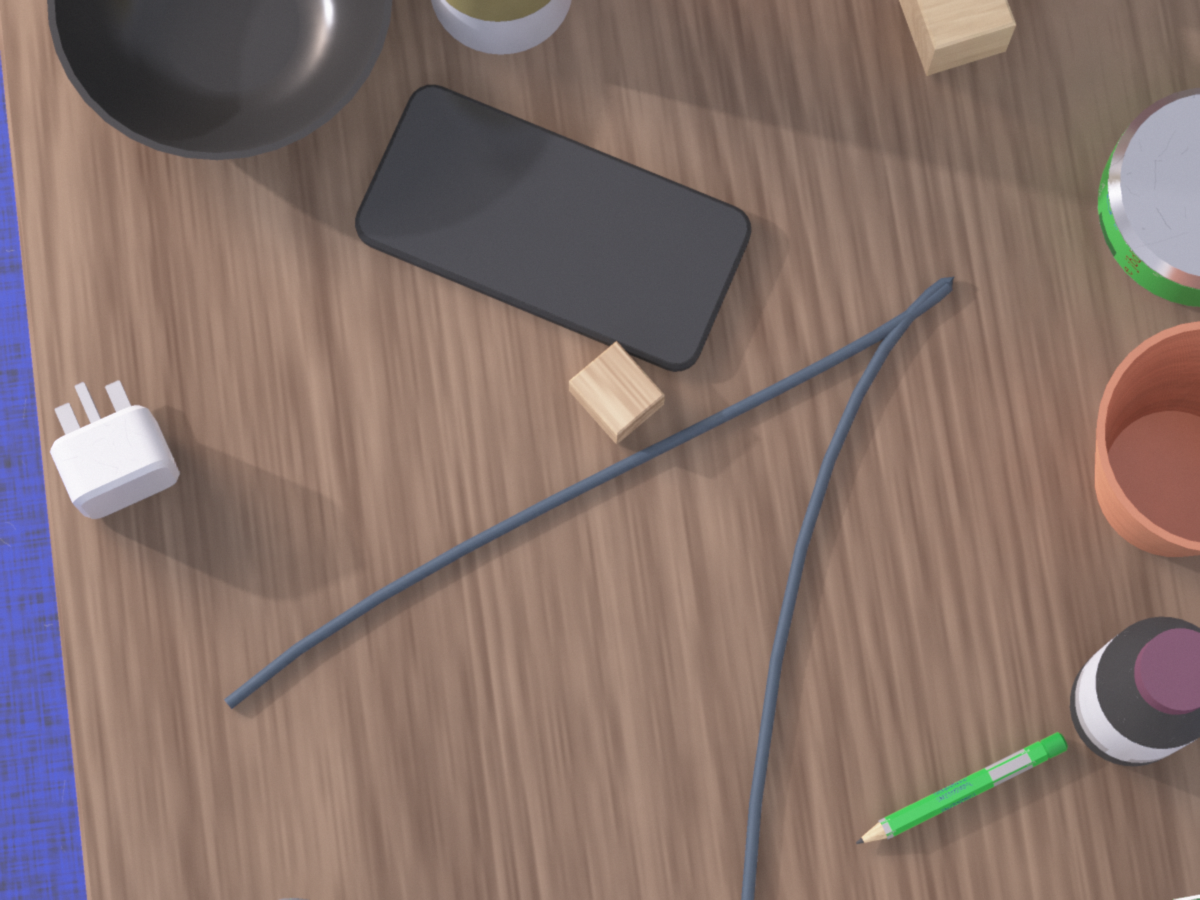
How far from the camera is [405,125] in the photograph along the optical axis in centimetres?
125.5

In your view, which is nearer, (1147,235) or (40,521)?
(1147,235)

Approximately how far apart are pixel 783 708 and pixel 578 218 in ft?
0.708

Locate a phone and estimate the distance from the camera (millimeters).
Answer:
[553,227], 1246 millimeters

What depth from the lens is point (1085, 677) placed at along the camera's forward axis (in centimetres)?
118.1

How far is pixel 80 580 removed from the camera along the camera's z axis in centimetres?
122.5

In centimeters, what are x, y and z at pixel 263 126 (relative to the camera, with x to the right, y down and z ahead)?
(-13.7, -13.2, 124.9)

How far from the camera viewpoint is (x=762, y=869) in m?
1.202

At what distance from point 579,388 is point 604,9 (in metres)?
0.167

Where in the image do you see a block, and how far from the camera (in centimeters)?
[616,392], 122.2 centimeters

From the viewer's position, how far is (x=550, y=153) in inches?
49.32

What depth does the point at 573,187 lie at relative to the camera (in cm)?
125.0

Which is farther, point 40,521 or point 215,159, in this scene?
point 40,521

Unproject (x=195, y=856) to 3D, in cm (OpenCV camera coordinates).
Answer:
(-15.9, 16.0, 120.3)

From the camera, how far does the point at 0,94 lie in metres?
2.116

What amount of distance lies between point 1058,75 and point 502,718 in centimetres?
35.2

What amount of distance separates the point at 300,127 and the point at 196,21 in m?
0.076

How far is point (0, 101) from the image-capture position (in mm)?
2115

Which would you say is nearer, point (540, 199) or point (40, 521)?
point (540, 199)
